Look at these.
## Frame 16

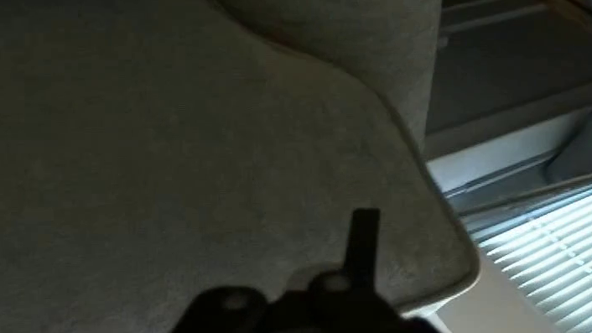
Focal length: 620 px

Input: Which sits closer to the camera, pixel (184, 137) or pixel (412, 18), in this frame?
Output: pixel (184, 137)
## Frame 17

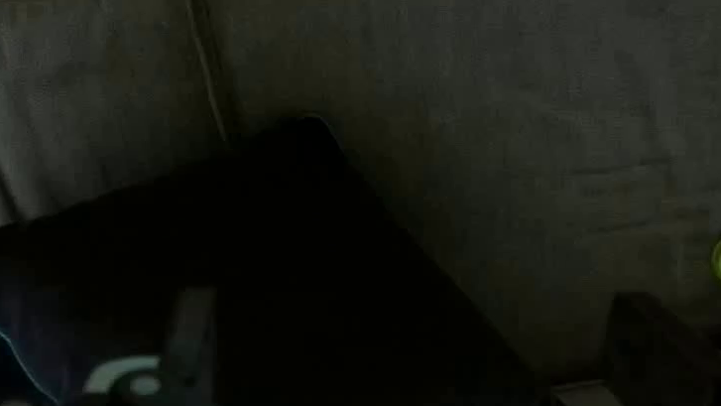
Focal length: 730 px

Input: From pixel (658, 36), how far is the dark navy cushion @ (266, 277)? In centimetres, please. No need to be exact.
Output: 48 cm
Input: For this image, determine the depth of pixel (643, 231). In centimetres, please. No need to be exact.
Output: 87 cm
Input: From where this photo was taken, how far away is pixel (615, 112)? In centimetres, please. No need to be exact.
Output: 82 cm
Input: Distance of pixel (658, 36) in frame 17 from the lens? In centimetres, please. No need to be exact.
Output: 80 cm
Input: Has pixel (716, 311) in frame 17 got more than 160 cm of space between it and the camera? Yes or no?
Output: no
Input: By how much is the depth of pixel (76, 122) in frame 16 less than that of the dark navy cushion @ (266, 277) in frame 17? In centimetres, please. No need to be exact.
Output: 23 cm
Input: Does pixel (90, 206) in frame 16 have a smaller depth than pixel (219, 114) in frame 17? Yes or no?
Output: yes
